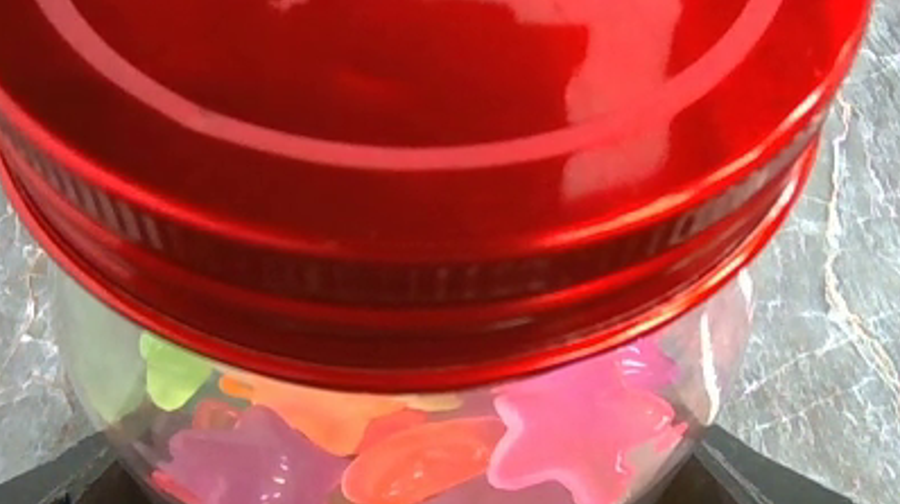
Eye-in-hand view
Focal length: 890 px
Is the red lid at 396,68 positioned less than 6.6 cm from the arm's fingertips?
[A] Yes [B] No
[B]
